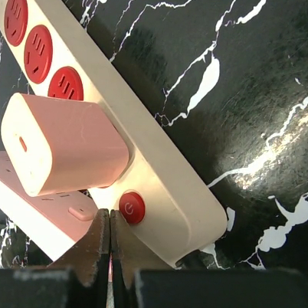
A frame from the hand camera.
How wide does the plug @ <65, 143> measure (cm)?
5 centimetres
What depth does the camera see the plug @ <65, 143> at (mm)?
116 millimetres
